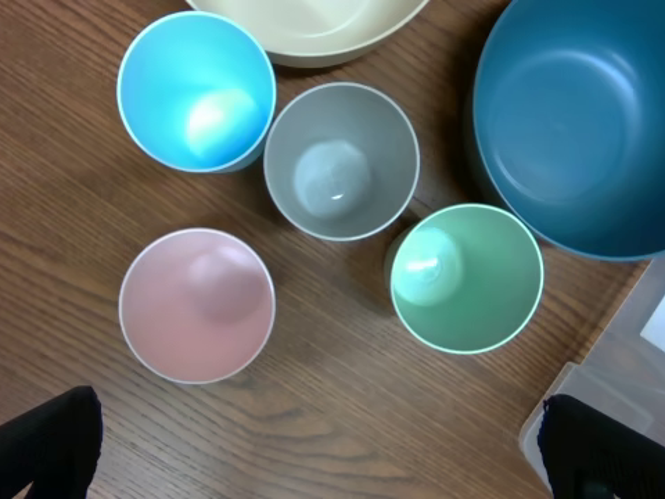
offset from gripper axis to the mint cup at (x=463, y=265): Right: 94 mm / down: 71 mm.
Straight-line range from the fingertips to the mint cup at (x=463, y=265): 232 mm.
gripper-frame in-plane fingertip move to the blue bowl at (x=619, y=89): Right: 202 mm / up: 37 mm.
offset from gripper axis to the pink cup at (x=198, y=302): Left: 83 mm / down: 87 mm.
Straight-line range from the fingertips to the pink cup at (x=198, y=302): 215 mm.
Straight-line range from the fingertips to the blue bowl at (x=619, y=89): 327 mm.
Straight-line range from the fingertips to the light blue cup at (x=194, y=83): 243 mm.
